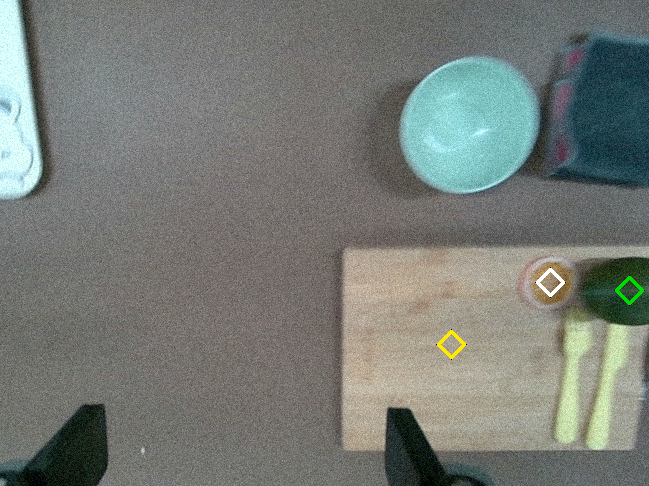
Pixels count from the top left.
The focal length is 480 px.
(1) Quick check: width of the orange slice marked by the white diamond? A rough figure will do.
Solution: That'd be about 6 cm.
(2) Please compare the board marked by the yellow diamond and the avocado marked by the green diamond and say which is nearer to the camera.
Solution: The avocado is the nearer one.
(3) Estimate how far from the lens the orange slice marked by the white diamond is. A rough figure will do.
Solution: I'd say 50 cm.
